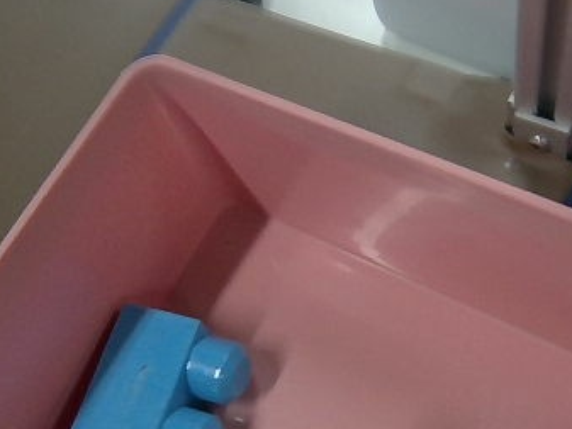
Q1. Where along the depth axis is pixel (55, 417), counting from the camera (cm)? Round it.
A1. 34 cm

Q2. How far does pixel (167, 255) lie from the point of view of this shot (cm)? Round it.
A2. 37 cm

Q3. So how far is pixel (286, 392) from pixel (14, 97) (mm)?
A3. 247 mm

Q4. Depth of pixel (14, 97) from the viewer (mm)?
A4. 468 mm

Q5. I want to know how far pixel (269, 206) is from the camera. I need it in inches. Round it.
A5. 15 in

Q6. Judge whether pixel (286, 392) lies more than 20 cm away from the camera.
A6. yes

